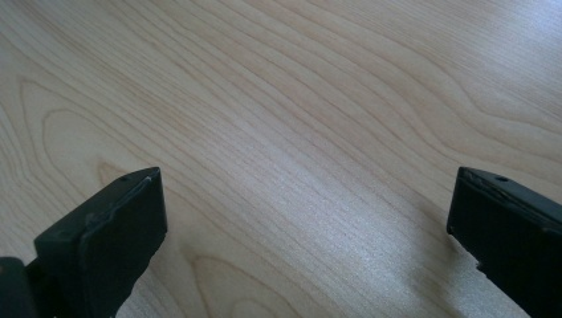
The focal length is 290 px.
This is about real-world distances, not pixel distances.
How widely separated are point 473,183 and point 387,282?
0.044 m

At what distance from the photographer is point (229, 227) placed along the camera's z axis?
0.342ft

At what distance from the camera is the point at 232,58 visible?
0.462ft

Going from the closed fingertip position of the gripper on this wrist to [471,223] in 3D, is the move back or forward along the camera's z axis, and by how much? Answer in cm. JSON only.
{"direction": "back", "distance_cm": 4.1}

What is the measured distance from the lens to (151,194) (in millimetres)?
77

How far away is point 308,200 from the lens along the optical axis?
0.352 ft

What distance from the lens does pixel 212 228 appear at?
104 millimetres

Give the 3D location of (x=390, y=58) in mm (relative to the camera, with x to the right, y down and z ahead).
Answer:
(52, -47, 136)

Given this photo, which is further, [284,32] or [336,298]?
[284,32]

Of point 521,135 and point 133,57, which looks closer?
point 521,135

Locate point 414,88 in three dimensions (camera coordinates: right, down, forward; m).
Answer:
(0.060, -0.031, 0.128)

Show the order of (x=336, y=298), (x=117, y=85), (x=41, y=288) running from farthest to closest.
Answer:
1. (x=117, y=85)
2. (x=336, y=298)
3. (x=41, y=288)

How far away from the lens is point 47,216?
10.9cm

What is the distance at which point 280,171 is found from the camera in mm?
113

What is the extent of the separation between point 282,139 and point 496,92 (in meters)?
0.096

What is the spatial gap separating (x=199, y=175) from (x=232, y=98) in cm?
3.9

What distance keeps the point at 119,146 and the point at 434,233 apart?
12.7cm

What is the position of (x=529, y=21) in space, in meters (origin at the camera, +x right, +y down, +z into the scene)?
(0.124, -0.068, 0.143)

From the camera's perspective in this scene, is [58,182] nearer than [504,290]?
No

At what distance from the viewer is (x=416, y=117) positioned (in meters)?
0.121

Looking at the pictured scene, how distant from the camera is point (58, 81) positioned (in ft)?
0.458

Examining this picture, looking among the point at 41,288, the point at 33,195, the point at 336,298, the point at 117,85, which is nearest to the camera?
the point at 41,288

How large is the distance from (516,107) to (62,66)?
212 millimetres

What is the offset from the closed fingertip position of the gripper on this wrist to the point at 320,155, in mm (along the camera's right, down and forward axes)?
(7, -8, 3)

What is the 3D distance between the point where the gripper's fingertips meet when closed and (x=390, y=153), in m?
0.036

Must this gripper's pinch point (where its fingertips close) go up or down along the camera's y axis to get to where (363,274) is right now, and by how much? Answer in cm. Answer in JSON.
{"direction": "down", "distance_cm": 3.2}

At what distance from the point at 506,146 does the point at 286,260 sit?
0.320ft
